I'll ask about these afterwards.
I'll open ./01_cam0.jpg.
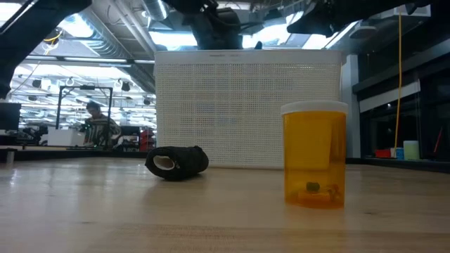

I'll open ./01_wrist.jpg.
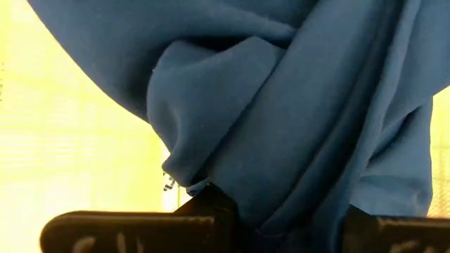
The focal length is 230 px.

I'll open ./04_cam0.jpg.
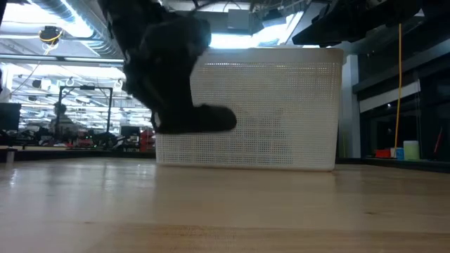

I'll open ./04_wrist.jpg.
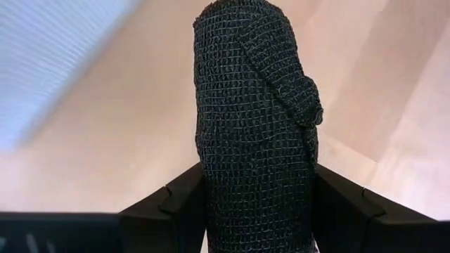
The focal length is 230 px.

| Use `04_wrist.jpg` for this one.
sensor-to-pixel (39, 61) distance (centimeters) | 14.3 |
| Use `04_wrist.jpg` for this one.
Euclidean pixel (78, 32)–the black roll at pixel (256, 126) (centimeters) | 14.6 |
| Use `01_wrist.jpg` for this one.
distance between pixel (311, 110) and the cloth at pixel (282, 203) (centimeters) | 3.0 |
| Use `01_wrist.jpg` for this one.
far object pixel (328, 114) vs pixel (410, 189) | pixel (410, 189) |
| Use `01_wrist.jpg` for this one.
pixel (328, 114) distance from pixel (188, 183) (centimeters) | 5.1 |
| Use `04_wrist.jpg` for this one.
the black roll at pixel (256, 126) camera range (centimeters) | 8.3 |
